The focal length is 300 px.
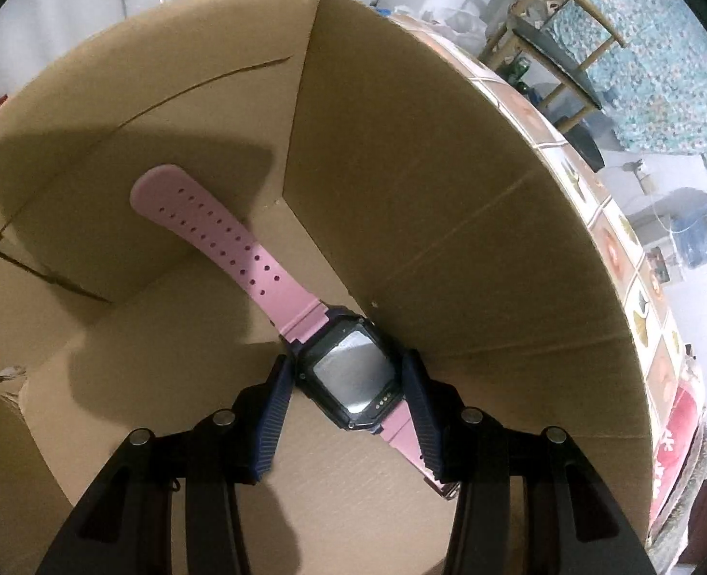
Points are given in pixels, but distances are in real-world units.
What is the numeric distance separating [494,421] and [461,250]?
0.178 feet

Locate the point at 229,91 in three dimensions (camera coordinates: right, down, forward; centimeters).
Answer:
(-3.6, -5.8, 6.9)

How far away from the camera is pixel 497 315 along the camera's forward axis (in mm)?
82

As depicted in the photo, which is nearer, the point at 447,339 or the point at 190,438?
the point at 190,438

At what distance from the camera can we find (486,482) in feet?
0.187

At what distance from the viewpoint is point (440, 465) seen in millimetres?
72

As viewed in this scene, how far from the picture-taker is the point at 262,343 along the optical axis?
0.453 ft

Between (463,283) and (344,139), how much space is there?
0.198 feet

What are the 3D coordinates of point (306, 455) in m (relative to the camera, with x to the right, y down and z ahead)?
(-0.023, 0.084, 0.130)

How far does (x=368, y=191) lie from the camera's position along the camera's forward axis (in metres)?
0.098

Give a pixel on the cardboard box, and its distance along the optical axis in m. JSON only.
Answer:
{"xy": [421, 163], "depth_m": 0.073}

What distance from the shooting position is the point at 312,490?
4.96 inches

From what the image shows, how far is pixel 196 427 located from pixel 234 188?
0.096 m

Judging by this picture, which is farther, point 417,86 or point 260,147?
point 260,147

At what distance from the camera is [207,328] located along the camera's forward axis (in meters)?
0.132

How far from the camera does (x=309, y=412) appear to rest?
0.449 ft

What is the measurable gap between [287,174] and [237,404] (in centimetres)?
10.6
